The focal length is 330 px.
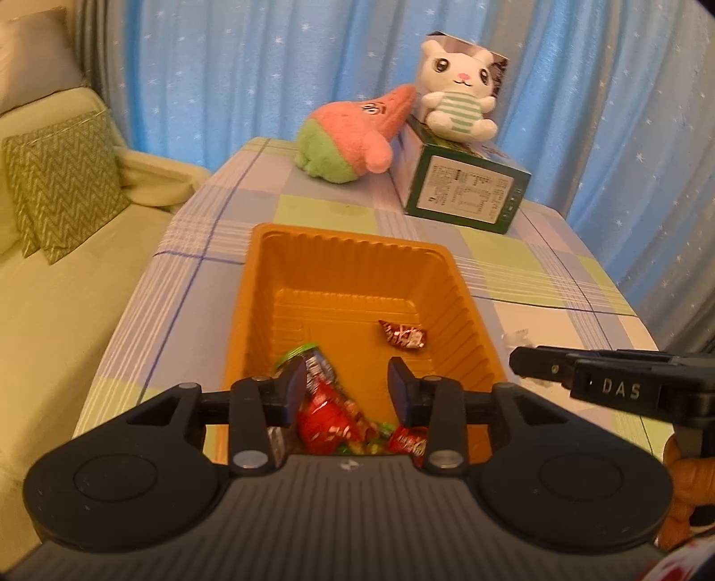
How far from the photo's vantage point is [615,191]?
710 millimetres

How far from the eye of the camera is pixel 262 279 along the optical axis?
0.973 feet

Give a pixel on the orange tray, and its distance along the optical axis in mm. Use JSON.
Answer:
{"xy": [353, 244], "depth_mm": 340}

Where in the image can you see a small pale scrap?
[514,338]

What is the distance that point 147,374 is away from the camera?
245 mm

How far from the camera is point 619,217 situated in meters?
0.723

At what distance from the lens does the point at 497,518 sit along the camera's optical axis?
0.042 meters

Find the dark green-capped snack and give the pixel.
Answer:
[309, 364]

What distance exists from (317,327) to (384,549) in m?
0.291

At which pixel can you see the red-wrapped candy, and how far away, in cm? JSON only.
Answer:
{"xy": [402, 335], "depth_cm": 32.0}

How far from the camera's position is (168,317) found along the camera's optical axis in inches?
11.55

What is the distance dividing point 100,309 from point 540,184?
1.189 metres

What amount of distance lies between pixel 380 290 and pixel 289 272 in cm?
10.2

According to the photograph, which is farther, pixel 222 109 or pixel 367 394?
pixel 222 109

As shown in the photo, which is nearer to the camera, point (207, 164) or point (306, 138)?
point (306, 138)

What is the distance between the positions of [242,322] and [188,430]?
168mm

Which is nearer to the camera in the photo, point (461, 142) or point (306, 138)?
point (461, 142)

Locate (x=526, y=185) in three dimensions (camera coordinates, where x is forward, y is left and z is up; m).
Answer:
(0.496, -0.302, 0.167)

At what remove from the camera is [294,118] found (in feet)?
2.719

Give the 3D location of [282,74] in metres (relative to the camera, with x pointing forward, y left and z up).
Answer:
(0.757, 0.179, 0.558)

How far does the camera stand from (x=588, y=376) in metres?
0.125
